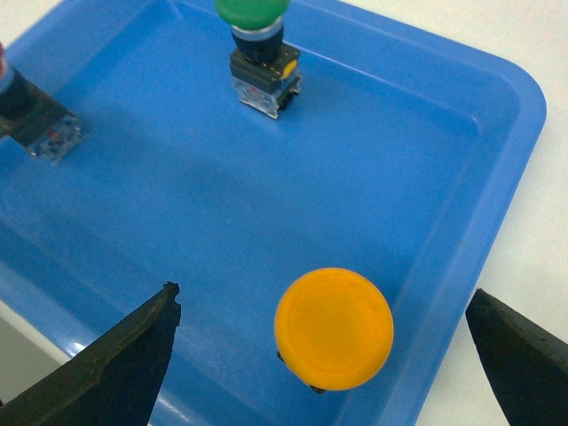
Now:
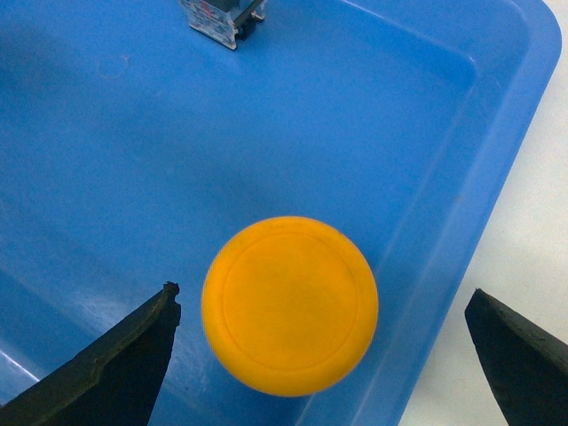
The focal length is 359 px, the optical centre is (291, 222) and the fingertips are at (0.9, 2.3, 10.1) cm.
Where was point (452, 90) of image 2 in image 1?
[458, 146]
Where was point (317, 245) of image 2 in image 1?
[350, 289]
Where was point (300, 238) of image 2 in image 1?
[339, 283]
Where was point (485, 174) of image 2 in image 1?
[483, 222]
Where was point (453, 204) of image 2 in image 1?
[456, 248]
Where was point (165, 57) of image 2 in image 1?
[221, 127]
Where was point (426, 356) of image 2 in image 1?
[437, 369]
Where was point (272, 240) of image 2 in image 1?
[321, 285]
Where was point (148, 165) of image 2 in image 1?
[211, 216]
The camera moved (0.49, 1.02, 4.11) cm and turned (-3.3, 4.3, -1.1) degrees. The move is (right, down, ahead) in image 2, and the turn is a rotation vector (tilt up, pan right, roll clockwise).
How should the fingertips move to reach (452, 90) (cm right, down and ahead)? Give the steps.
In image 1: (458, 146)
Lens distortion: small
Without the rotation = (458, 146) rotated by (3.3, -4.3, 1.1) degrees = (430, 130)
Parallax in y = 130 − 90 = 40 px
Pixels from centre = 130 − 222 = -92 px
Depth = (focal length × move down − pixels from centre × move ahead) ÷ parallax = (359 × 1.02 − (-92) × 4.11) ÷ 40 = (366.18 − (-378.12)) ÷ 40 = 744.3 ÷ 40 = 18.6 cm
Right of the camera = (x − centre x) × depth ÷ focal length = (452 − 291) × 18.6 ÷ 359 = 8.3 cm
Down from the camera = (y − centre y) × depth ÷ focal length = (90 − 222) × 18.6 ÷ 359 = -6.8 cm
From the fingertips = (right, down, depth) − fingertips = (8.3, -6.8, 18.6) − (0.9, 2.3, 10.1) = (7.4, -9.1, 8.5) cm
If I closed now, would that point be between the fingertips? no
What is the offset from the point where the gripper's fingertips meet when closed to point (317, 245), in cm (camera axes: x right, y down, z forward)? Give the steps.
In image 1: (350, 289)
Lens distortion: small
Without the rotation = (350, 289) rotated by (3.3, -4.3, 1.1) degrees = (321, 268)
Parallax in y = 268 − 245 = 23 px
Pixels from centre = 268 − 222 = 46 px
Depth = (focal length × move down − pixels from centre × move ahead) ÷ parallax = (359 × 1.02 − 46 × 4.11) ÷ 23 = (366.18 − 189.06) ÷ 23 = 177.12 ÷ 23 = 7.7 cm
Right of the camera = (x − centre x) × depth ÷ focal length = (317 − 291) × 7.7 ÷ 359 = 0.6 cm
Down from the camera = (y − centre y) × depth ÷ focal length = (245 − 222) × 7.7 ÷ 359 = 0.5 cm
From the fingertips = (right, down, depth) − fingertips = (0.6, 0.5, 7.7) − (0.9, 2.3, 10.1) = (-0.3, -1.8, -2.4) cm
If I closed now, would that point be between the fingertips? no
